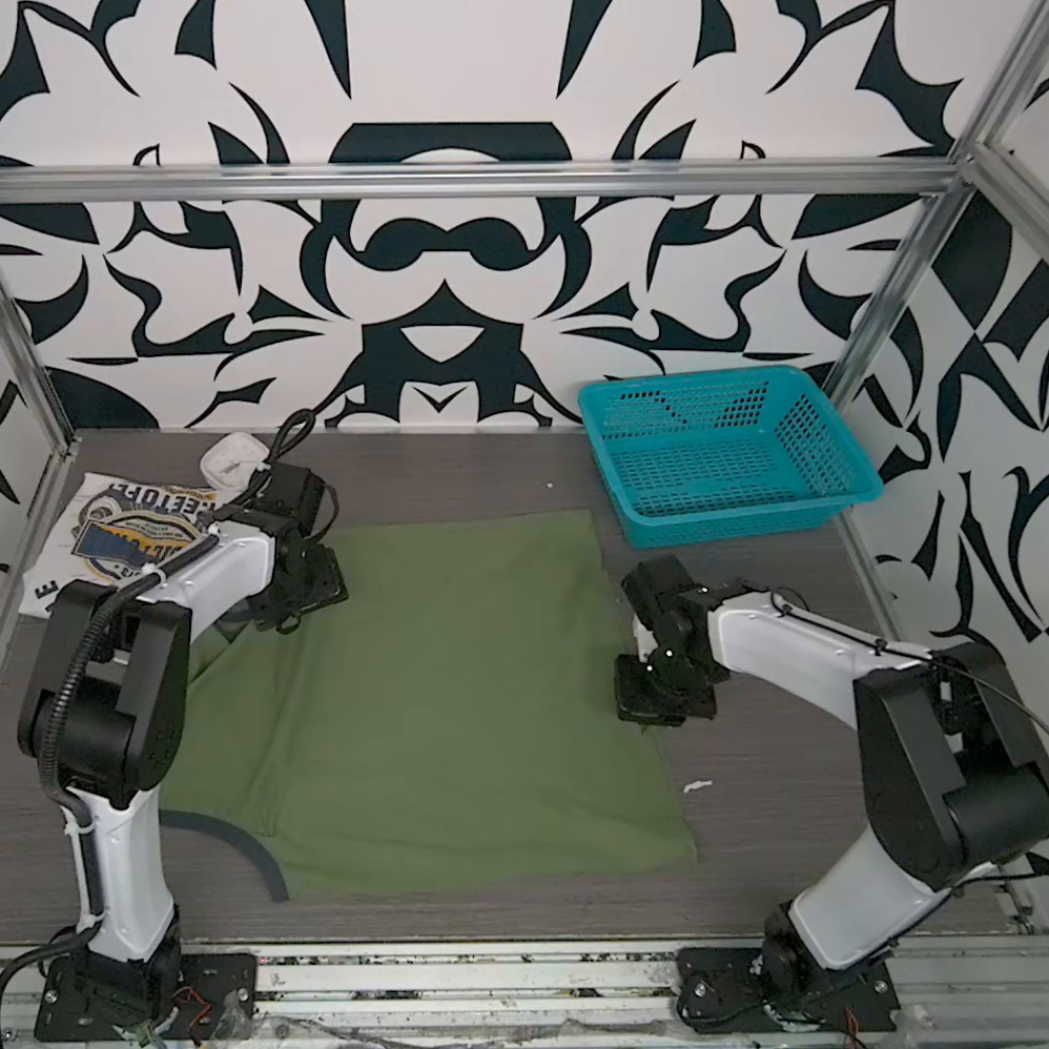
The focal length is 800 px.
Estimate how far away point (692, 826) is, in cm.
83.9
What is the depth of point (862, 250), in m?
1.040
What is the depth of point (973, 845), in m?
0.465
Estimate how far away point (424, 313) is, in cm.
112.0
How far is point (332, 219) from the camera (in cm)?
101.5
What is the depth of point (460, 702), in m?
0.942
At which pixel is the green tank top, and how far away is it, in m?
(469, 710), 0.945 m
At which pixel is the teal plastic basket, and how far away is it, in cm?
(748, 451), 121.7 cm
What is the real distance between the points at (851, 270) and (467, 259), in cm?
51.3
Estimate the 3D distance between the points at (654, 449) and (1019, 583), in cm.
48.3
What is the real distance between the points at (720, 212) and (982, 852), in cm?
79.5
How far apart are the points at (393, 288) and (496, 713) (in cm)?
57.8
